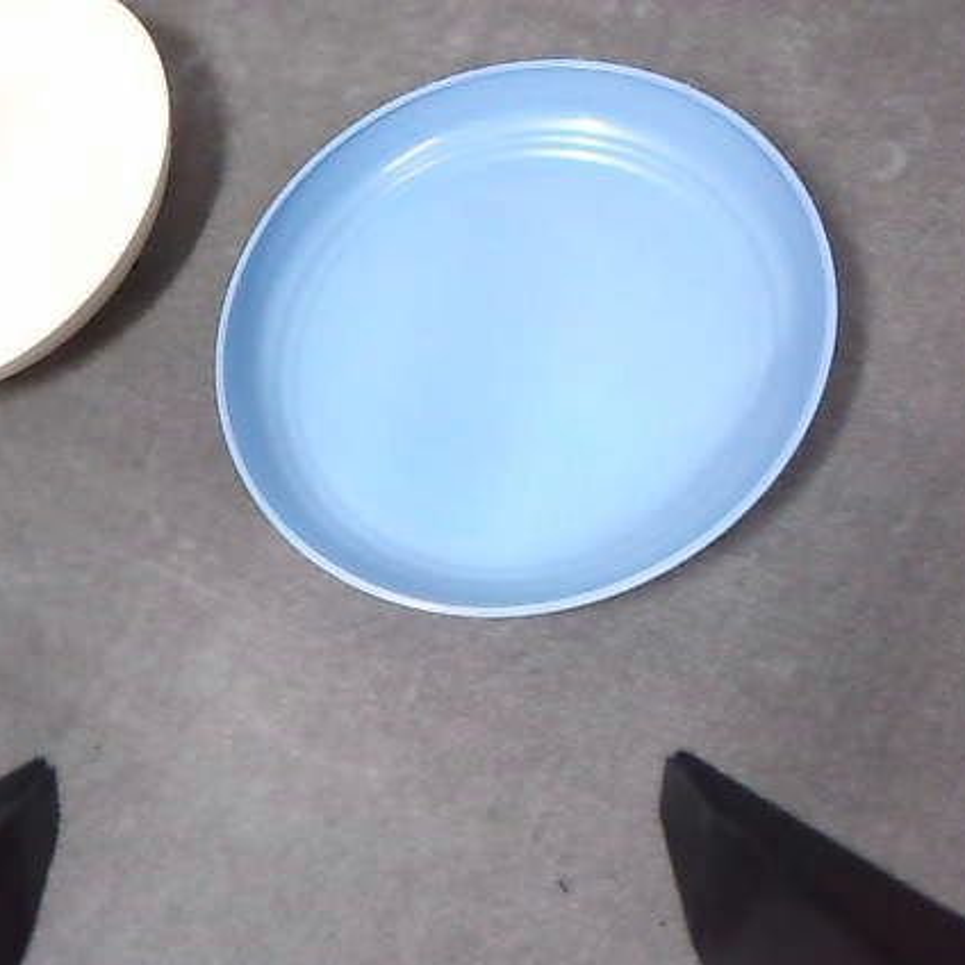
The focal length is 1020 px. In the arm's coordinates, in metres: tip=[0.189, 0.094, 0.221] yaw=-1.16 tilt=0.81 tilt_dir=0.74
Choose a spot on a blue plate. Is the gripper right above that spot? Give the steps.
Blue plate: at (526, 335)
Spot straight below the gripper: (572, 894)
Offset right in the picture ≈ -0.002 m
Offset up in the picture ≈ 0.184 m
Picture right, in the arm's axes = (cos(yaw), sin(yaw)) = (cos(-1.16), sin(-1.16)) = (0.399, -0.917)
Picture up, in the arm's axes = (-sin(yaw), cos(yaw)) = (0.917, 0.399)
Move = offset right × picture right + offset up × picture up = -0.002 × (0.399, -0.917) + 0.184 × (0.917, 0.399) = (0.168, 0.075) m
Goal = tip + move = (0.189, 0.094) + (0.168, 0.075) = (0.357, 0.169) m
Distance to move = √(0.168² + 0.075²) = 0.184 m
Lined up (within 0.02 m)? 0.184 ≥ 0.02, so no
